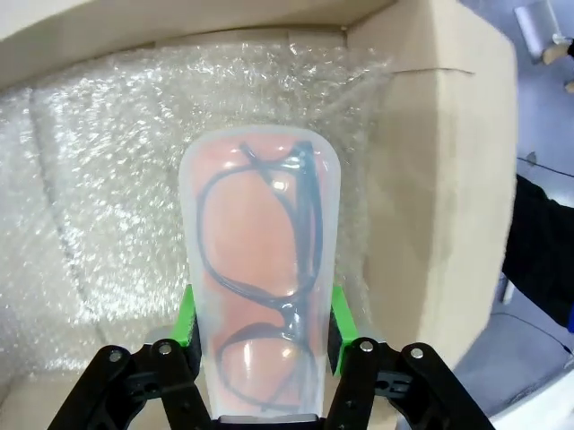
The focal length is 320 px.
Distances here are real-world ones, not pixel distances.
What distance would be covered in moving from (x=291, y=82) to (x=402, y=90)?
5.9 centimetres

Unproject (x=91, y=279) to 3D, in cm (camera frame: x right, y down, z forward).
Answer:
(-14.4, 4.3, 20.7)

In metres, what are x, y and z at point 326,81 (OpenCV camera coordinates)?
(0.020, -0.074, 0.159)

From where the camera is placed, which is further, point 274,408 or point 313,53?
point 313,53

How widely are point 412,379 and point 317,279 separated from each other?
0.055m

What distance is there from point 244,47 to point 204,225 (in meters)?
0.120

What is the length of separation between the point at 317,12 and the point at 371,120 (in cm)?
6.8

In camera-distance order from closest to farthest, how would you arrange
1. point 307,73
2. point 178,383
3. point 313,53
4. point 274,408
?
point 178,383 < point 274,408 < point 307,73 < point 313,53

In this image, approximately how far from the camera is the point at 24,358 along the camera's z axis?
214 millimetres

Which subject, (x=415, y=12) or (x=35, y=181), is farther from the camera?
(x=35, y=181)

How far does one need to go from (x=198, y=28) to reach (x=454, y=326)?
233mm

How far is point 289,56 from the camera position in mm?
182

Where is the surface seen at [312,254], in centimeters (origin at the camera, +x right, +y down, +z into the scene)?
(1.0, 1.3, 12.7)

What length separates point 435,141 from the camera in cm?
12.8

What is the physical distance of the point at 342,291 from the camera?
0.143 meters

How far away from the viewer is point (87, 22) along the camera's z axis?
9.9cm

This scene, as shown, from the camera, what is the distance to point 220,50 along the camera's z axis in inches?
6.82

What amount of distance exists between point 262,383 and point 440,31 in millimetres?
171

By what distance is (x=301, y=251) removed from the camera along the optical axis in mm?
126

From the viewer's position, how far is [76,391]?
0.071 meters

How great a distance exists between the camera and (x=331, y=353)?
0.125 meters

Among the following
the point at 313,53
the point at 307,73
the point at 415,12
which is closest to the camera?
the point at 415,12
